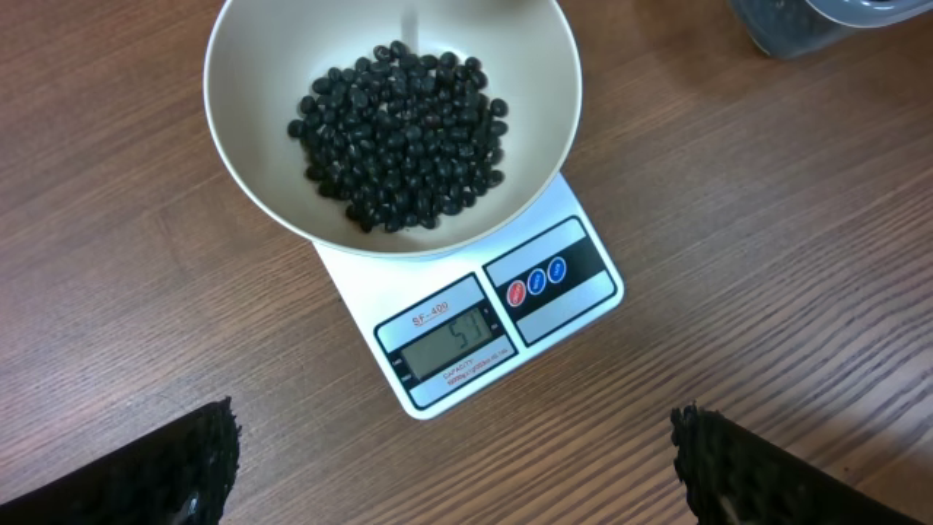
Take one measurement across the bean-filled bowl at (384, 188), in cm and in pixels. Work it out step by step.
True span ≈ 15.9 cm
Edges: (210, 128), (575, 128)
Apparent span = 575 - 210 = 365 px
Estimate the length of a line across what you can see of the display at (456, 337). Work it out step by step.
True span ≈ 5.0 cm
Edges: (409, 364), (484, 322)
Apparent span = sqrt((484 - 409)^2 + (364 - 322)^2) = 86 px
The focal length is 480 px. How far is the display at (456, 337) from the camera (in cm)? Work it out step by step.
Depth = focal length * true span / apparent span = 480 * 5.0 / 86 = 27.9 cm
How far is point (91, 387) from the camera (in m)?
0.28
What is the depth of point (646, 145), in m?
0.33
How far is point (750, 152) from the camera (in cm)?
33.4
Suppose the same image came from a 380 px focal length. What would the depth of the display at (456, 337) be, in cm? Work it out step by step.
Depth = focal length * true span / apparent span = 380 * 5.0 / 86 = 22.1 cm
